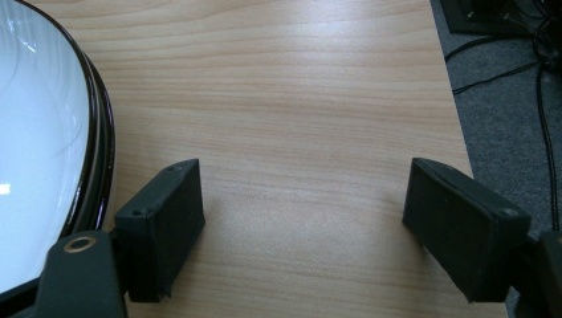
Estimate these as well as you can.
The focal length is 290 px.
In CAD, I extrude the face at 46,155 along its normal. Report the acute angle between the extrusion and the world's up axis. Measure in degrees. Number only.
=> 8
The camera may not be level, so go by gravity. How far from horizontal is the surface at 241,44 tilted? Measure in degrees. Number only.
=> 0
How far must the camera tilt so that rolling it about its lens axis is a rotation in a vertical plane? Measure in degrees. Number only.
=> 61
